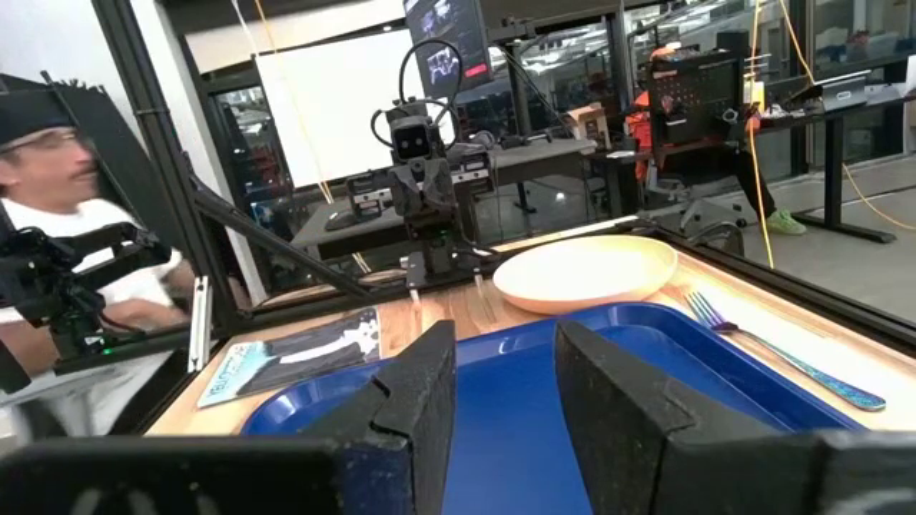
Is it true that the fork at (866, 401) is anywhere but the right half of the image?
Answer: no
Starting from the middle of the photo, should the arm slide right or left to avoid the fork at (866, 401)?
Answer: left
